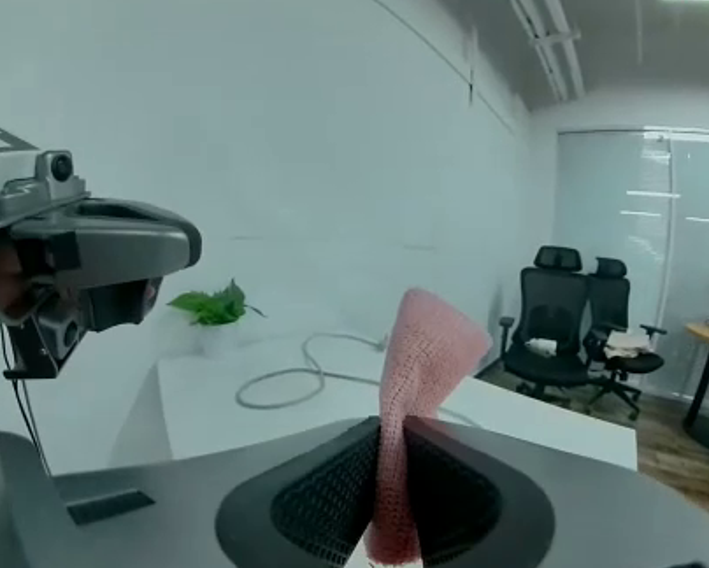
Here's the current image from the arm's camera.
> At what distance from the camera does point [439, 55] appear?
116.6 cm
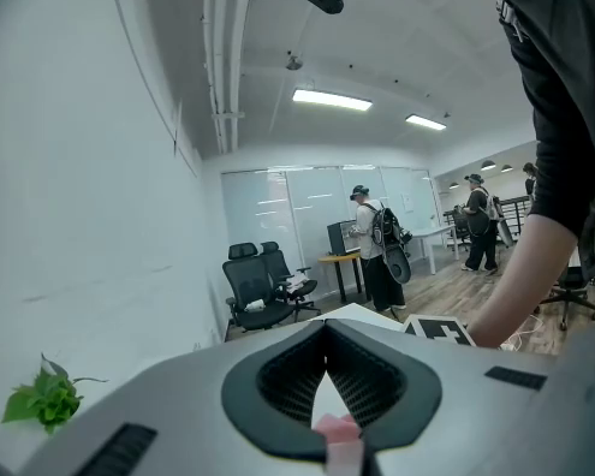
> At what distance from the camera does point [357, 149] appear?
360.9 cm
